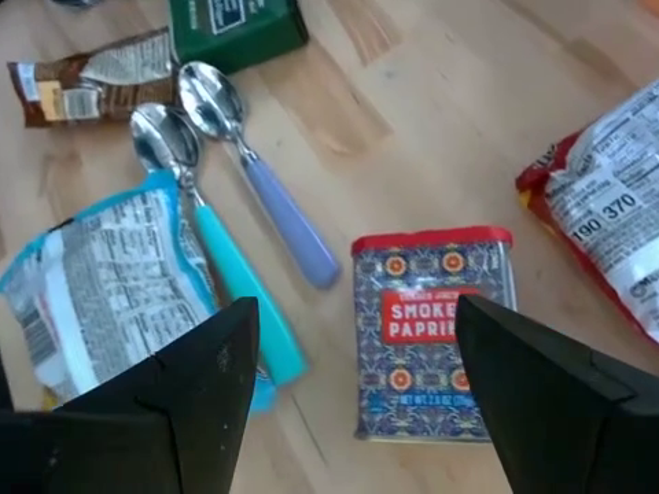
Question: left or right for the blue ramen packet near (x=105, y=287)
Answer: Confirmed: left.

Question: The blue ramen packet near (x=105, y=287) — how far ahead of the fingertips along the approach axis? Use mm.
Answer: I'd say 88 millimeters.

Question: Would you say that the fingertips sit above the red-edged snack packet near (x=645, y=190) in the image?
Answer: No.

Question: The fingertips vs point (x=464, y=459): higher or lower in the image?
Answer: In the image, the fingertips appear higher than point (x=464, y=459).

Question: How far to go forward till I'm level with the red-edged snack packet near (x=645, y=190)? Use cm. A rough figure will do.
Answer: Roughly 8 centimeters.

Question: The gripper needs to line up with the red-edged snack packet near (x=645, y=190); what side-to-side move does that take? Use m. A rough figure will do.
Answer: 0.12 meters right, approximately.

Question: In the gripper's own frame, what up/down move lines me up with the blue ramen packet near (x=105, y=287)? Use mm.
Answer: It's 35 millimeters down in the gripper's frame.

